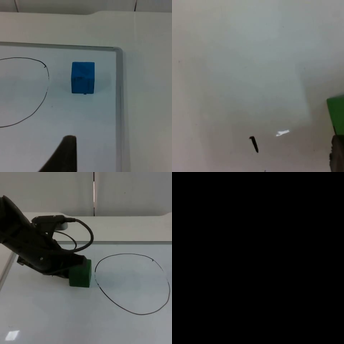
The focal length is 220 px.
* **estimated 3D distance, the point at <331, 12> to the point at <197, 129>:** 4.7 inches
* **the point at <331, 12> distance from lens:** 6.2 inches
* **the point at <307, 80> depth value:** 5.8 inches
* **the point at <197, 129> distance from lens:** 5.1 inches
